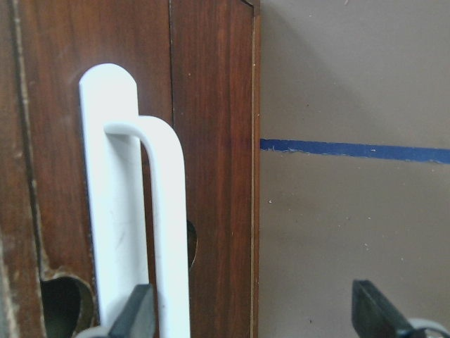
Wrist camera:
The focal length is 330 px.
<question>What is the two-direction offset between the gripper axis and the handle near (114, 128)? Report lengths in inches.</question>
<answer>left: 2.2 inches, then up: 3.0 inches</answer>
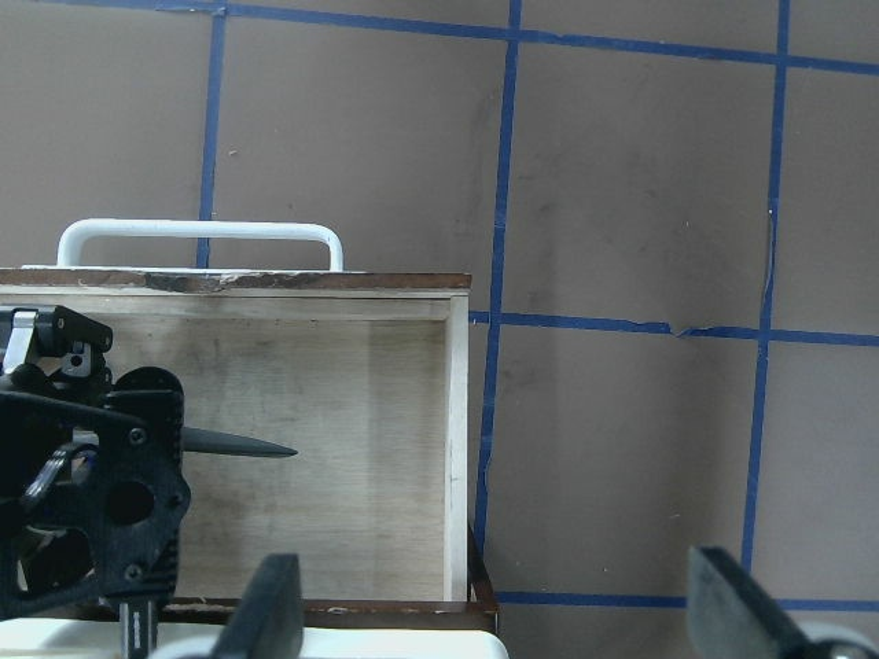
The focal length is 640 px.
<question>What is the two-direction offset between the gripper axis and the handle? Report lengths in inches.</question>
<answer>left: 8.8 inches, then up: 3.7 inches</answer>
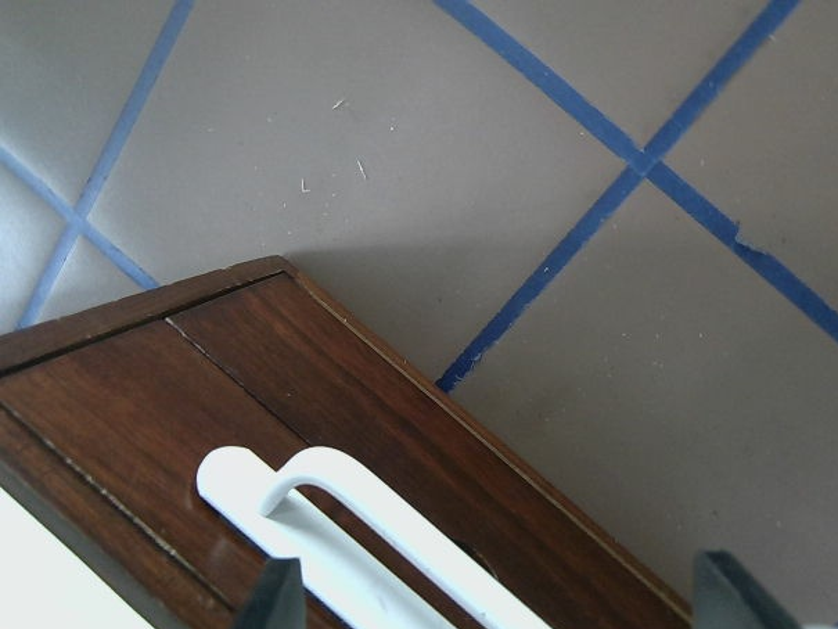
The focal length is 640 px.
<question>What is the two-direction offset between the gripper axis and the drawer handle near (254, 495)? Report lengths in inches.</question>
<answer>left: 3.0 inches, then up: 0.0 inches</answer>
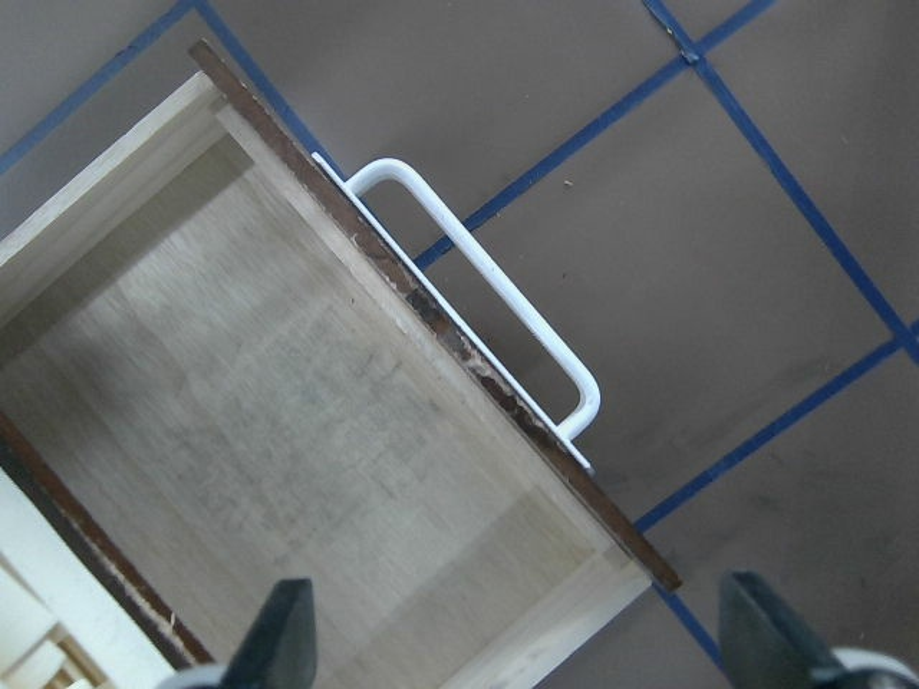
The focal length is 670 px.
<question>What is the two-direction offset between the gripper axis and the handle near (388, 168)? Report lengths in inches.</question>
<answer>left: 1.9 inches, then up: 4.9 inches</answer>
